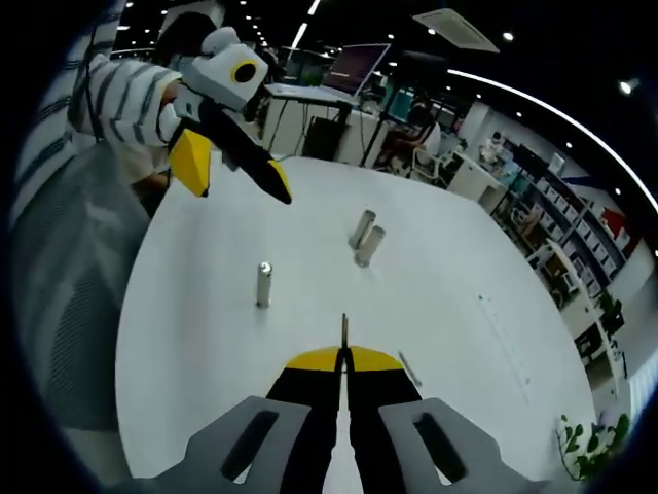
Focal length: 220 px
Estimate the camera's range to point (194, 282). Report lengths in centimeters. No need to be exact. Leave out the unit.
22

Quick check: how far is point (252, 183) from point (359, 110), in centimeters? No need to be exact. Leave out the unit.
205

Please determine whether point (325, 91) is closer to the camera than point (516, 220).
yes

